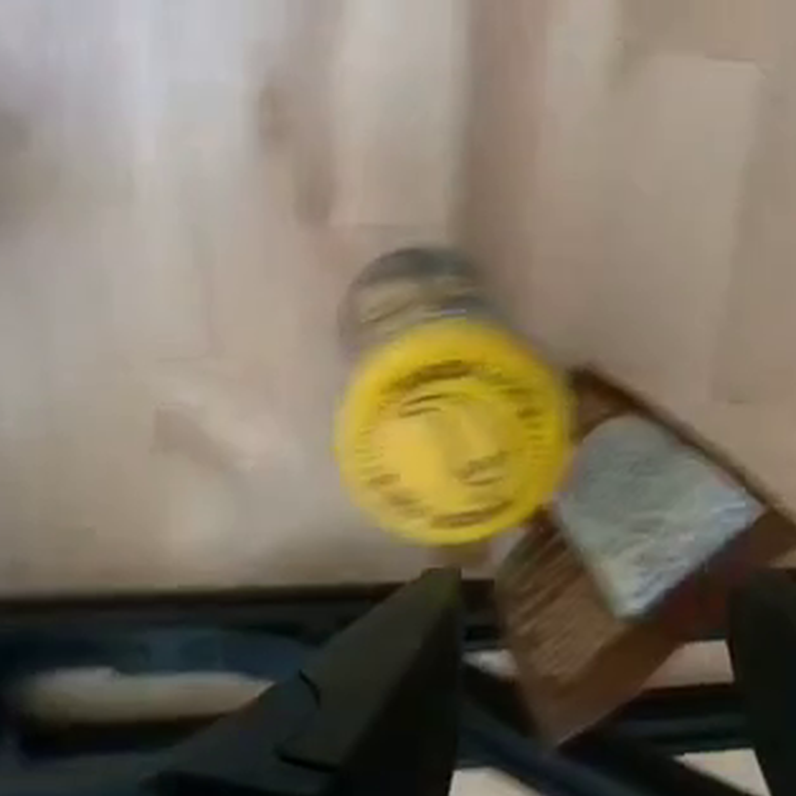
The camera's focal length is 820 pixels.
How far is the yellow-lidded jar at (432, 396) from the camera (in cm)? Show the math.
Physical size ≈ 4.5 cm
Edge pixels: (346, 396), (566, 396)
Size in the image = 566 - 346 = 220 px
Distance from the camera = focal length * physical size / size in the image = 820 * 4.5 / 220 = 16.8 cm
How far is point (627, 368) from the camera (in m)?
0.29
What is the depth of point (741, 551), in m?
0.19
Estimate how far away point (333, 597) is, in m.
0.29
